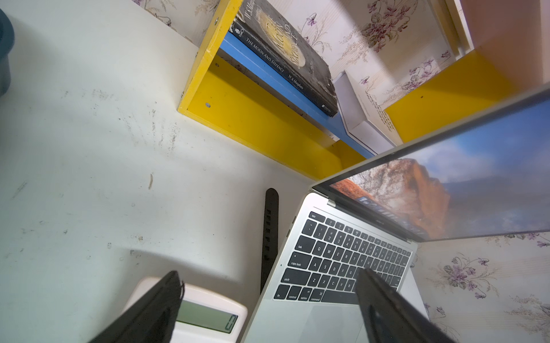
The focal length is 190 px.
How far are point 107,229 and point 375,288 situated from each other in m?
0.25

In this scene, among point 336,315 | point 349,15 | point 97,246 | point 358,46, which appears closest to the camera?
point 97,246

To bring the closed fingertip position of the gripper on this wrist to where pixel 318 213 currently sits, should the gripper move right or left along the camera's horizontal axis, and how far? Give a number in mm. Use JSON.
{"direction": "right", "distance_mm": 53}

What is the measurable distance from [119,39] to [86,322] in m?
0.37

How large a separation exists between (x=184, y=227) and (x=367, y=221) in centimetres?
24.5

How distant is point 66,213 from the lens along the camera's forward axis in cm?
19.2

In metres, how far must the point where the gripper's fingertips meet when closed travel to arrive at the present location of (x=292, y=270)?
0.13

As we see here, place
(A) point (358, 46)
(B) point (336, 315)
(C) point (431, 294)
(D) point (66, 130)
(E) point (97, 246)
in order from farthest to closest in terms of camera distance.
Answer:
(C) point (431, 294) → (A) point (358, 46) → (B) point (336, 315) → (D) point (66, 130) → (E) point (97, 246)

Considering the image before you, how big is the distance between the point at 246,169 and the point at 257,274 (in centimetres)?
17.0

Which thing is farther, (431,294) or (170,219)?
(431,294)

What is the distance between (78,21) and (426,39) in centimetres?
71.9

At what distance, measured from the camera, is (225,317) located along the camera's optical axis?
20.4cm

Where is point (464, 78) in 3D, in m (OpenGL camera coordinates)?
(0.448, 0.197, -0.446)

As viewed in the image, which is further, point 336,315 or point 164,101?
point 164,101

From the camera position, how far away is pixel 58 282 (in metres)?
0.17

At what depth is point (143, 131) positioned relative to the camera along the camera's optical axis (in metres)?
0.28

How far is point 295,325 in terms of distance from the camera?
0.23m

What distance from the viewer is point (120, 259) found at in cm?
20.3

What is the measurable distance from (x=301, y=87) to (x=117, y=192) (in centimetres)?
28.6

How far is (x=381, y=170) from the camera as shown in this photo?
0.591 feet

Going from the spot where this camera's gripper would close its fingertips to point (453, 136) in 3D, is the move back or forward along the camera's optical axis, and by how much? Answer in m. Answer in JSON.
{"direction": "forward", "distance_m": 0.042}

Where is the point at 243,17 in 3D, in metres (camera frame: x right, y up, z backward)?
(-0.037, 0.186, -0.252)

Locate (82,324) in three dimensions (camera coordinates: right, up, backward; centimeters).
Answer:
(-16.6, -12.8, -16.8)

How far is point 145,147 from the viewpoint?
268mm

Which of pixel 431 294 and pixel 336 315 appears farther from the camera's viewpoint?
pixel 431 294

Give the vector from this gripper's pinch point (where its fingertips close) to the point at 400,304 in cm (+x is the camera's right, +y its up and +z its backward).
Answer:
(4.6, 0.5, 2.6)

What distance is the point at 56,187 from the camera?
19.5cm
